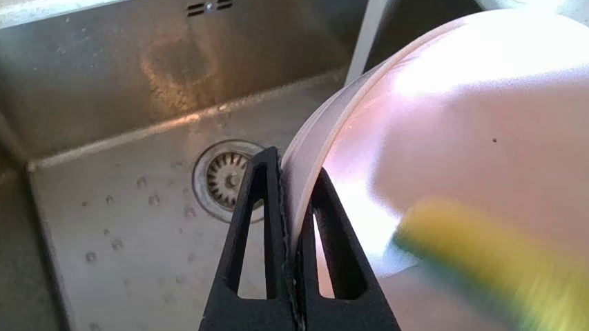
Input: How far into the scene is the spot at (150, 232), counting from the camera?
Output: The range from the camera to the spot at (150, 232) is 50.6 centimetres.
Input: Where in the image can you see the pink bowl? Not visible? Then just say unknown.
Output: (500, 136)
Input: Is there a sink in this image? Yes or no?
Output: yes
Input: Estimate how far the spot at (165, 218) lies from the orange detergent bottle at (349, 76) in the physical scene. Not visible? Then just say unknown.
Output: unknown
